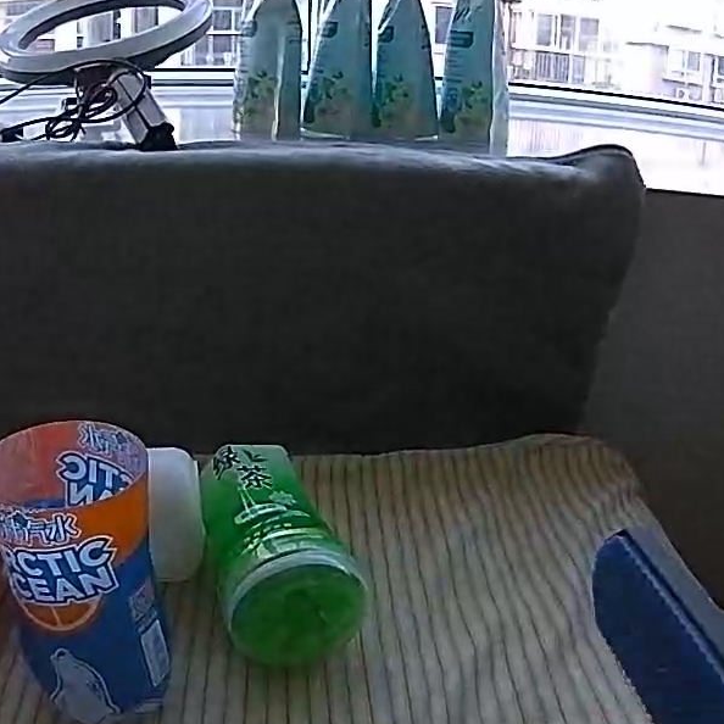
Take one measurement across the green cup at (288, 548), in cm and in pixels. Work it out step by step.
Physical span ≈ 6.3 cm
Opposite edges: (208, 575), (336, 532)
Span in the image = sqrt((336 - 208)^2 + (575 - 532)^2) = 135 px
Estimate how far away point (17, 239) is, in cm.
49.5
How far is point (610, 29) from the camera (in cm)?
120.3
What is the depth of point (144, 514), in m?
0.271
